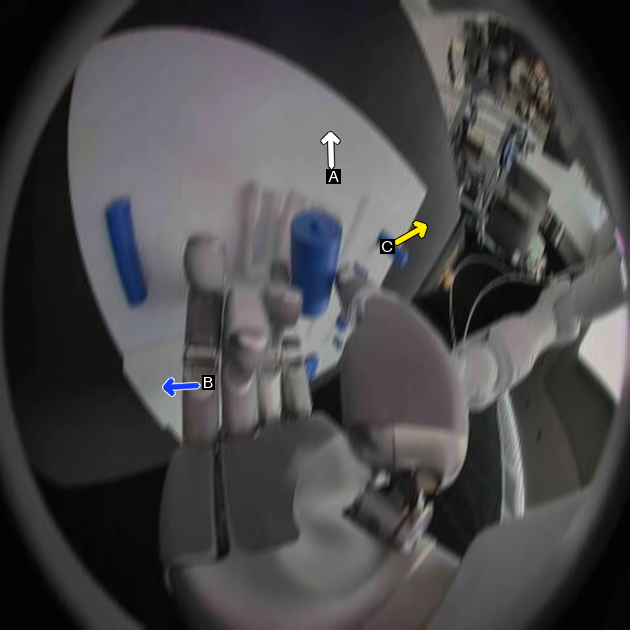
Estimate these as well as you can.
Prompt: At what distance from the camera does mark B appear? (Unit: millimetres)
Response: I'd estimate 141 mm.

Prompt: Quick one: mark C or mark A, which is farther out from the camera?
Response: It's mark C.

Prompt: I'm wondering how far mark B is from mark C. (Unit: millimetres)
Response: Roughly 471 mm.

